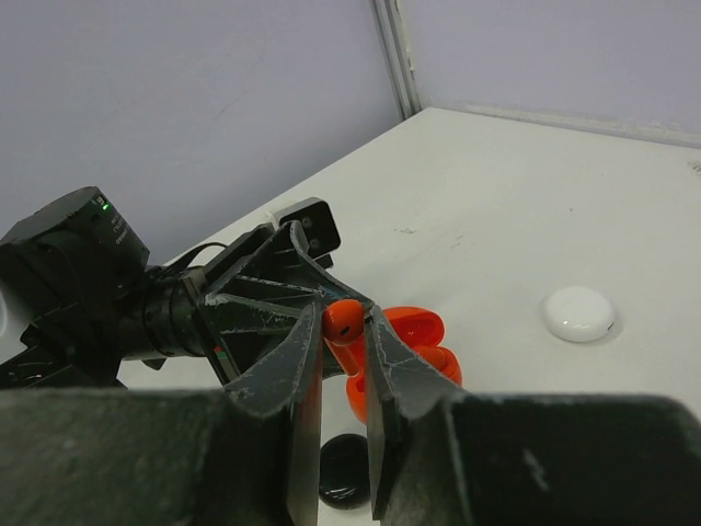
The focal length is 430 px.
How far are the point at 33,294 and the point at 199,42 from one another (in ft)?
1.583

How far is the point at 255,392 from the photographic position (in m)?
0.075

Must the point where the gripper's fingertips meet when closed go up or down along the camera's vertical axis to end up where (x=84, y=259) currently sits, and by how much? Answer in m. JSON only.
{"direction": "up", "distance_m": 0.020}

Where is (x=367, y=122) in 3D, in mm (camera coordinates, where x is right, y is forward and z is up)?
(31, 776, 258)

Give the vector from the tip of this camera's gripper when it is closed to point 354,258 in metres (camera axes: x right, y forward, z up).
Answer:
(0.006, 0.342, 0.024)

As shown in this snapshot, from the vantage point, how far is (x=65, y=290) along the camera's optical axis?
24.1cm

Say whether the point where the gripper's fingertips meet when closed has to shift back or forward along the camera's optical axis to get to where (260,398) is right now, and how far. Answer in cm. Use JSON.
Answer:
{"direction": "back", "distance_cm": 7.7}

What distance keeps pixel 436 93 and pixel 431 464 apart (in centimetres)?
77.5

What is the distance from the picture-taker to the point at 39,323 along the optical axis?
0.806 ft

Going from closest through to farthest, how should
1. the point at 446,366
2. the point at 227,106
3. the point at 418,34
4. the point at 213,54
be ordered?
the point at 446,366 → the point at 213,54 → the point at 227,106 → the point at 418,34

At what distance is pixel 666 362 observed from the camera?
11.17 inches

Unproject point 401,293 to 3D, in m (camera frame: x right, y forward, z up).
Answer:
(0.050, 0.421, -0.028)

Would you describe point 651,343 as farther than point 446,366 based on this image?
Yes

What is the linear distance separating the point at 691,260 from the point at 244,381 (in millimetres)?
392

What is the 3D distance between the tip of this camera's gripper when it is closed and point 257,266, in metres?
0.104

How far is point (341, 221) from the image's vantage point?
0.563 metres

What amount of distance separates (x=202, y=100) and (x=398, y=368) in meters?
0.637

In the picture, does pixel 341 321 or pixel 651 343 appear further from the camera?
pixel 651 343

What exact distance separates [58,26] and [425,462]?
2.180 feet

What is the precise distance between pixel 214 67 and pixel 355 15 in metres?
0.246

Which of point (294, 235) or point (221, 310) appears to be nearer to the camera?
point (221, 310)

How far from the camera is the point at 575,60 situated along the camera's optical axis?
503 millimetres

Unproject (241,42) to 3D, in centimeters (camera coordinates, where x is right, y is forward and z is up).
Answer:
(-15.9, 61.8, 32.4)

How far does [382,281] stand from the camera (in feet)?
1.454

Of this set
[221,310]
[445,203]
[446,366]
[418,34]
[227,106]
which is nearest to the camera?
[446,366]

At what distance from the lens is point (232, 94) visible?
2.107 feet

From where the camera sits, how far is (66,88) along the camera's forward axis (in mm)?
539
